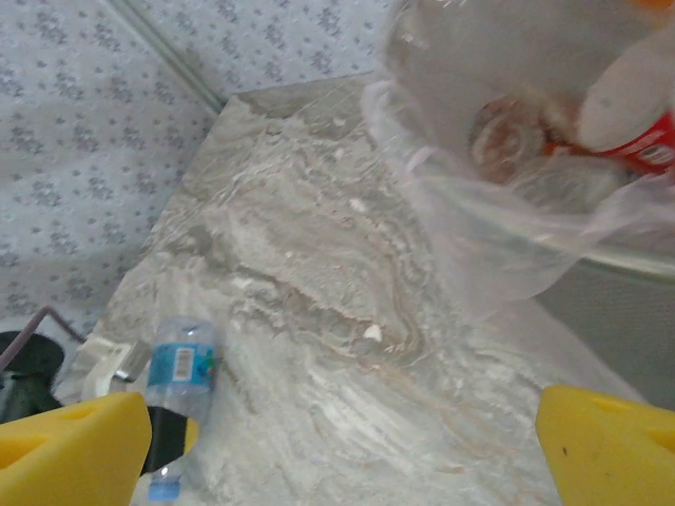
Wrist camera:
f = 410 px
Q1. How far away from the viewer does the spot at (252, 336) sit (cm)? Number only.
A1. 52.0

Q2. What's the range from the camera to the spot at (35, 22) (cm)? Number only.
A2. 63.8

Q3. Determine whether the spot at (83, 293) is positioned farther from the camera than the spot at (654, 414). Write 1 for yes and 0 for no.
A3. 1

Q4. Work out how far the spot at (211, 370) is from the camera's viewpoint. [cm] Number only.
A4. 51.1

Q5. Where along the depth axis is the spot at (553, 377), counting from the camera (cm)? Number only.
A5. 33.7

Q6. distance from camera to the spot at (571, 435) (cm)? Number only.
A6. 8.1

